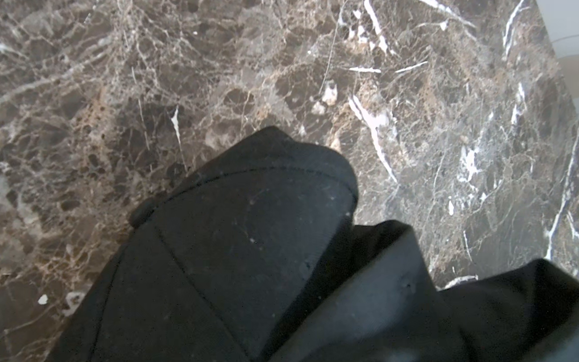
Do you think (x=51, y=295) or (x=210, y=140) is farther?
(x=210, y=140)

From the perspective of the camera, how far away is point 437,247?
0.271 meters

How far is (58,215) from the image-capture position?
121 mm

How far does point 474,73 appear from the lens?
32.0cm

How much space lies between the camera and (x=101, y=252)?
129mm

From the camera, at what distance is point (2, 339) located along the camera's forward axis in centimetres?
10.3

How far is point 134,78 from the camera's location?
0.485 ft

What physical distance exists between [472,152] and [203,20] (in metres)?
0.258

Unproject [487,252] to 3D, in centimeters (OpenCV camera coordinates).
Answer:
(17.8, 6.4, 31.0)

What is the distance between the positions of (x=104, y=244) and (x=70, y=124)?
0.056 meters

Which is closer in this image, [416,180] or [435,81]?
[416,180]

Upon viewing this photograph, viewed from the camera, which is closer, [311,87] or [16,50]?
[16,50]

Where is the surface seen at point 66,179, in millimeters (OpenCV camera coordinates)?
(-104, -1, 125)

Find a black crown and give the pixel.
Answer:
(228, 280)

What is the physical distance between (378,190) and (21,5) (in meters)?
0.232

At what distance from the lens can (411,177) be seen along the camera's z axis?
260 millimetres

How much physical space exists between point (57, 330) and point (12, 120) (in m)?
0.091

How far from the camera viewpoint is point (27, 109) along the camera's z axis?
0.119m
